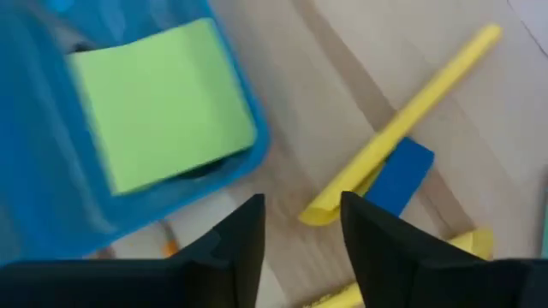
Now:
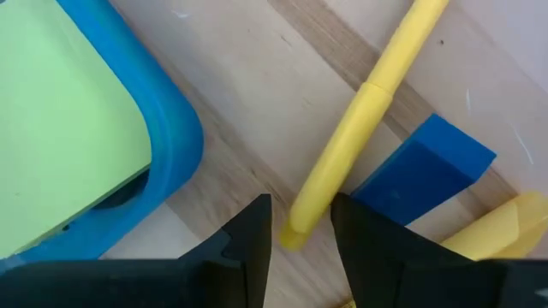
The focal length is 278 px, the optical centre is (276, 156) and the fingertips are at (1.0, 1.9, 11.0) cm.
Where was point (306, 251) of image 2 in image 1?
[320, 242]
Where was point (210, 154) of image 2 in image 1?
[269, 156]
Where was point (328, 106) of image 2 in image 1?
[356, 139]
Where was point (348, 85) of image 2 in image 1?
[371, 126]
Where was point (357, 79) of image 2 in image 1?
[377, 124]
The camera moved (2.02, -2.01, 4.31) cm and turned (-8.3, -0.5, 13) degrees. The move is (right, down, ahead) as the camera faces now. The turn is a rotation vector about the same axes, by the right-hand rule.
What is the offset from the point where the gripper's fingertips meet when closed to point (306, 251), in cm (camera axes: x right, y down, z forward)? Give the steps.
Match in image 1: (320, 242)
Lens distortion: small
With the camera's turn undone = (320, 242) rotated by (8.3, 0.5, -13) degrees = (334, 188)
Parallax in y = 188 - 251 = -63 px
Pixels from centre = 188 - 156 = 32 px
Depth = (focal length * move down - pixels from centre * move ahead) / parallax = (278 * (-2.01) - 32 * 4.31) / (-63) = (-558.78 - 137.92) / (-63) = -696.7 / (-63) = 11.1 cm
Right of the camera = (x - centre x) * depth / focal length = (306 - 276) * 11.1 / 278 = 1.2 cm
Down from the camera = (y - centre y) * depth / focal length = (251 - 156) * 11.1 / 278 = 3.8 cm
Offset = (right, down, depth) - fingertips = (1.2, 3.8, 11.1) - (1.0, 1.9, 11.0) = (0.2, 1.9, 0.1) cm
Between the fingers? no
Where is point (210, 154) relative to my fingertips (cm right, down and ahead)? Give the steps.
Match in image 1: (269, 156)
Lens distortion: small
With the camera's turn undone = (269, 156) rotated by (8.3, 0.5, -13) degrees = (267, 117)
Parallax in x = 267 - 210 = 57 px
Pixels from centre = 267 - 276 = -9 px
Depth = (focal length * move right - pixels from centre * move ahead) / parallax = (278 * 2.02 - (-9) * 4.31) / 57 = (561.56 - (-38.79)) / 57 = 600.35 / 57 = 10.5 cm
Right of the camera = (x - centre x) * depth / focal length = (210 - 276) * 10.5 / 278 = -2.5 cm
Down from the camera = (y - centre y) * depth / focal length = (154 - 156) * 10.5 / 278 = -0.1 cm
Offset = (right, down, depth) - fingertips = (-2.5, -0.1, 10.5) - (1.0, 1.9, 11.0) = (-3.5, -2.0, -0.5) cm
Between the fingers? no
